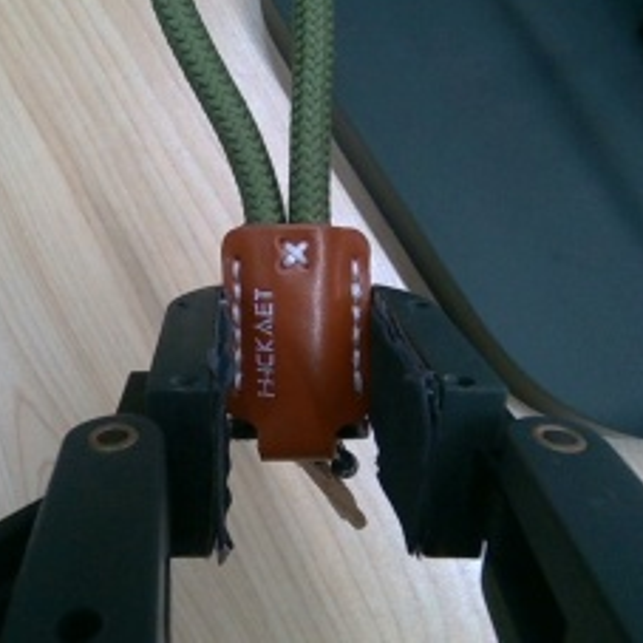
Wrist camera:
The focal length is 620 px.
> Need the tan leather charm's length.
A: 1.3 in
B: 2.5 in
A: 1.3 in
